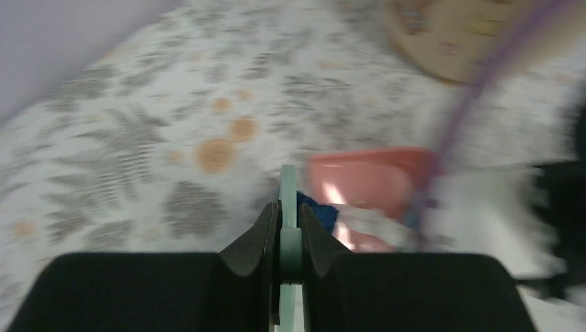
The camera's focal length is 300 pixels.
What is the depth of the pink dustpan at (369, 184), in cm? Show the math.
Physical size: about 10.7 cm
Endpoints: (311, 188), (418, 181)
Apparent size = sqrt((418 - 311)^2 + (188 - 181)^2) = 107 px
Depth = focal length * physical size / apparent size = 300 * 10.7 / 107 = 30.0 cm
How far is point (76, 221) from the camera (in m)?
0.28
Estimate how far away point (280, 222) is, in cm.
12.1
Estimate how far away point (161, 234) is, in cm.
28.4
